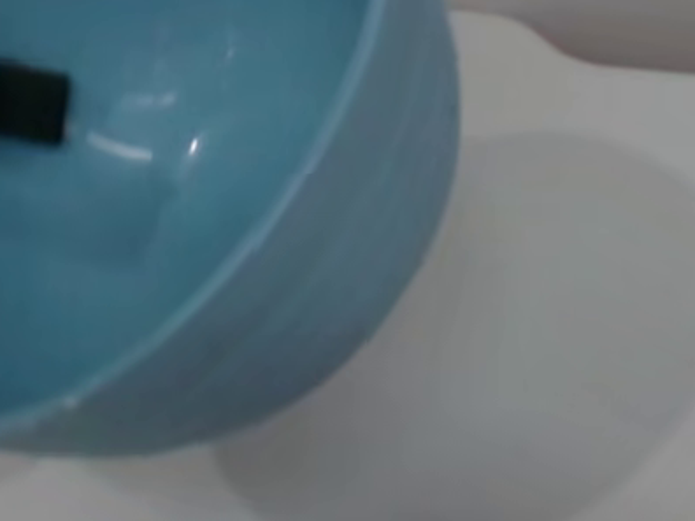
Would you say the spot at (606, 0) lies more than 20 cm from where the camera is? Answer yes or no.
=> Yes
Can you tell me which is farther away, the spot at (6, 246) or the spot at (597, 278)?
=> The spot at (597, 278)
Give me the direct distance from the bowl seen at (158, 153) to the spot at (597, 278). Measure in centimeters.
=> Roughly 12.9 cm
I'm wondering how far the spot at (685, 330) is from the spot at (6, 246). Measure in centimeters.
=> Roughly 17.1 cm
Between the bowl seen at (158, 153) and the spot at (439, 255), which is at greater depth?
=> The spot at (439, 255)
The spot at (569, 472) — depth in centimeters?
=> Roughly 26.2 cm
